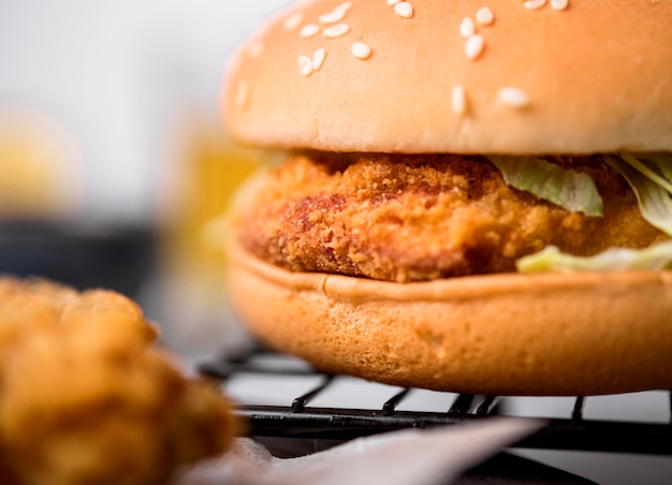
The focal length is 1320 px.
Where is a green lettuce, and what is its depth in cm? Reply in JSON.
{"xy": [551, 182], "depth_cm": 20.6}
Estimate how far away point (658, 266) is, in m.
0.196
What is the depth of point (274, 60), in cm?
23.2
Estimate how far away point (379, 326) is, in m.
0.209
